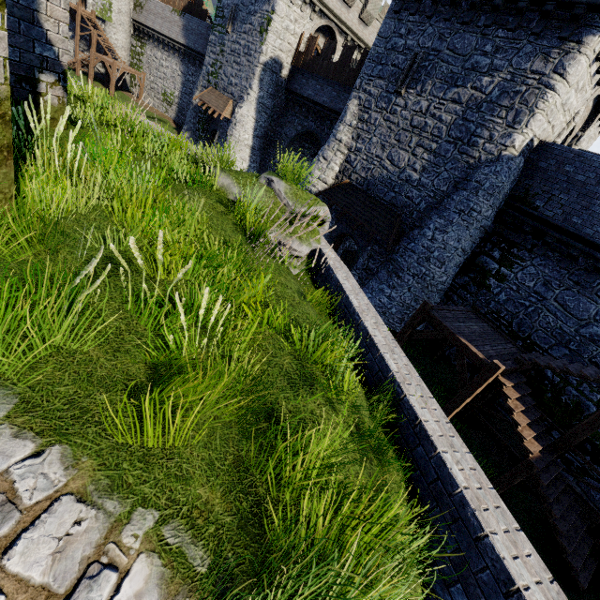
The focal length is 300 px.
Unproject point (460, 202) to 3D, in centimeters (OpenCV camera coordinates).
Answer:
(705, -430, 1316)

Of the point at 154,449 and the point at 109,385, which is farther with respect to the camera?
the point at 109,385

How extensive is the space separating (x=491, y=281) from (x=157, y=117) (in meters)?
37.9

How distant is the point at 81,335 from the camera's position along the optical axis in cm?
250

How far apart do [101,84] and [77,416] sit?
46.7 metres

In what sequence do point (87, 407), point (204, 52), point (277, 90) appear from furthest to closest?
point (204, 52) → point (277, 90) → point (87, 407)

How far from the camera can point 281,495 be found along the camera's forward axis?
216 centimetres

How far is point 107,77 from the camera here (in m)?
34.3

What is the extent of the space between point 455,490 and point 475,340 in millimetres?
8857

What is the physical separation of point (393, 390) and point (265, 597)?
103 inches

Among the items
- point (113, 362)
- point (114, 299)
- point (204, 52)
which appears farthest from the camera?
point (204, 52)

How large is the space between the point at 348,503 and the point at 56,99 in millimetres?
7723

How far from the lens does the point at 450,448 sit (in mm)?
3389

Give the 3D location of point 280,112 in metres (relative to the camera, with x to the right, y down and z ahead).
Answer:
(-1.67, -16.36, 26.11)

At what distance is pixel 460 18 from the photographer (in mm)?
13062

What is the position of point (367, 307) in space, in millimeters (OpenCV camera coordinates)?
(1243, 146, 5484)

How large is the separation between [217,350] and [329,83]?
24.9 meters

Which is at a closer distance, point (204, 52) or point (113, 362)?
point (113, 362)

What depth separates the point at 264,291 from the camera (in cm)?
450

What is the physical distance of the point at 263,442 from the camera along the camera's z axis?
248 cm

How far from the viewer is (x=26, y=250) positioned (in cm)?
295

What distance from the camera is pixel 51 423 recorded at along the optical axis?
6.29 feet

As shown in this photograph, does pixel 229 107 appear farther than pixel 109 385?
Yes
